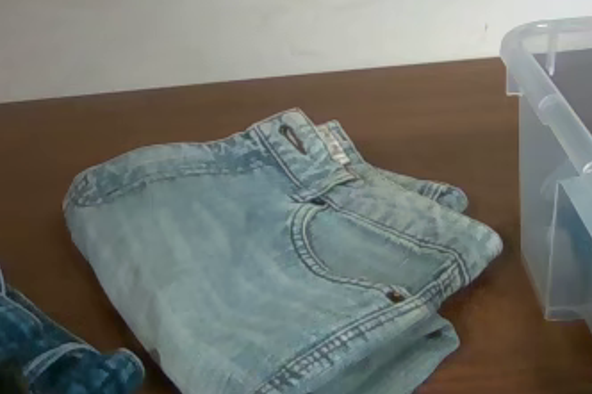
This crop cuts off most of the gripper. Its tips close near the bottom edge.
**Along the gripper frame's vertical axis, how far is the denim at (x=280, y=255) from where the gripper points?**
down by 115 mm

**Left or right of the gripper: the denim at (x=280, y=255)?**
left

